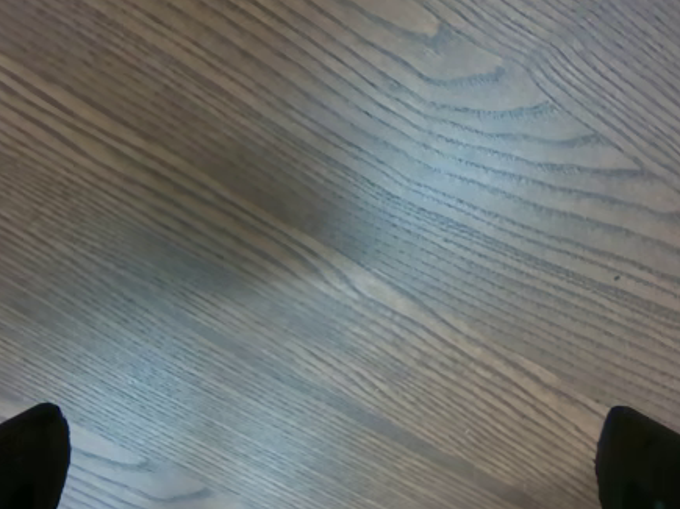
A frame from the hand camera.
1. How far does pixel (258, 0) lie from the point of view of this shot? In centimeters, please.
23.4
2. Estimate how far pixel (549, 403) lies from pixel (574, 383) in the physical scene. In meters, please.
0.019
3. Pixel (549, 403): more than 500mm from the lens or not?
no
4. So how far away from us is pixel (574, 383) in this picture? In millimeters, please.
299
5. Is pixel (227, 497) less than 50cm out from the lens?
yes
